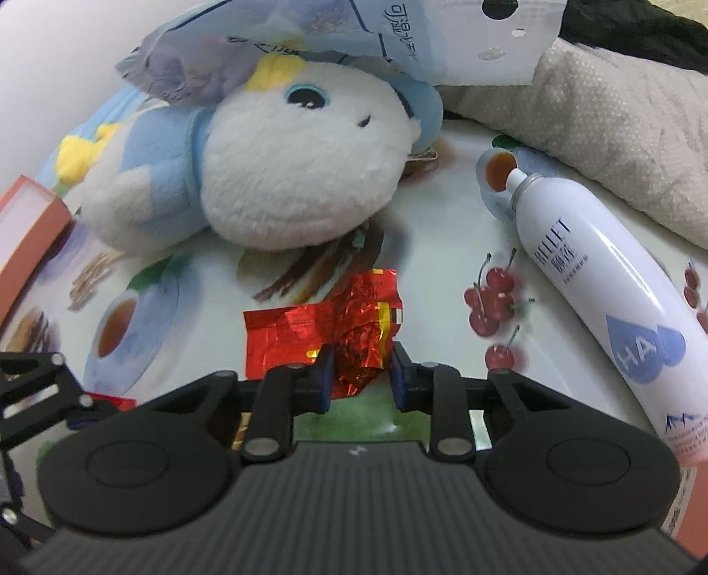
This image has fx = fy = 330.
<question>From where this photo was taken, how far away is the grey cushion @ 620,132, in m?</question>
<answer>About 0.183 meters from the camera.</answer>
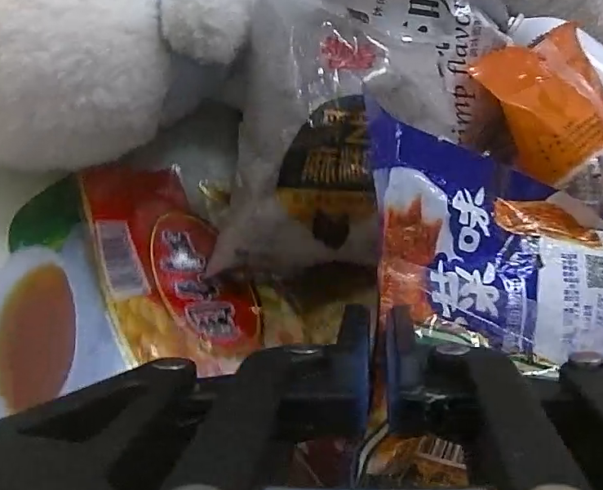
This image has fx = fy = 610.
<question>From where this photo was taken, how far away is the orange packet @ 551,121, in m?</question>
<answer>About 0.220 meters from the camera.</answer>
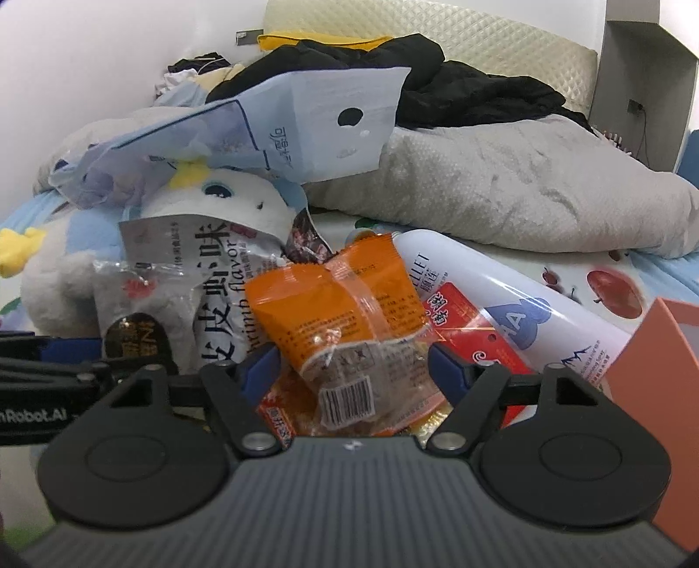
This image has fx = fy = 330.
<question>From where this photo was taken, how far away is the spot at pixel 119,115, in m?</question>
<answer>About 1.036 meters from the camera.</answer>
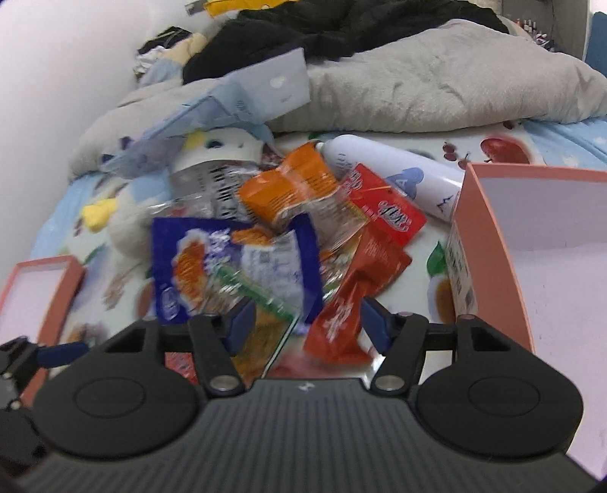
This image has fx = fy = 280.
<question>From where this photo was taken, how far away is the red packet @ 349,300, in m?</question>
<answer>About 0.223 meters from the camera.</answer>
